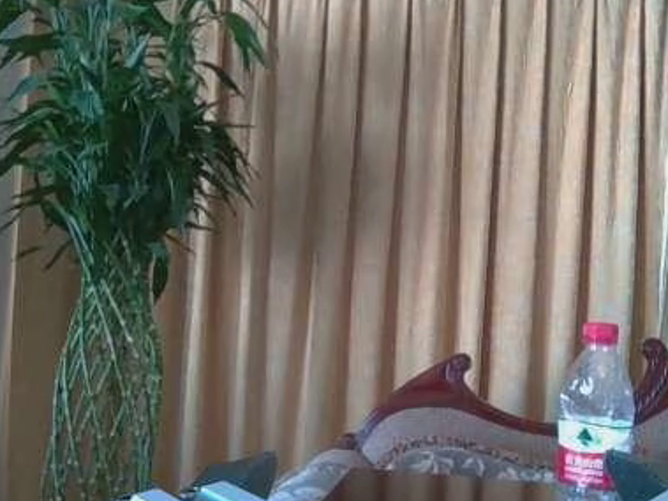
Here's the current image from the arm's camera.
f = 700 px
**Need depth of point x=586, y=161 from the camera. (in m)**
2.52 m.

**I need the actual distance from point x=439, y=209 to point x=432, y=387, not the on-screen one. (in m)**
0.82 m.

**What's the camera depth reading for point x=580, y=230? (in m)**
2.50 m.

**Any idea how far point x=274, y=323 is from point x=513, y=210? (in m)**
1.01 m.

